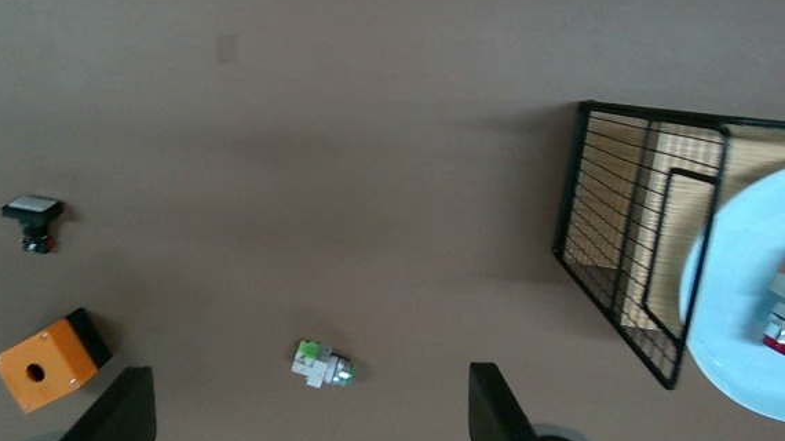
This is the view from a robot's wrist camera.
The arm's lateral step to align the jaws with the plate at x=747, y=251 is 28.0 cm right.
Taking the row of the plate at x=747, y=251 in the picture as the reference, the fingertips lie below it.
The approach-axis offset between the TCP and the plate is 19.5 cm.
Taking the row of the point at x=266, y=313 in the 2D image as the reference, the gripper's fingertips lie below it.
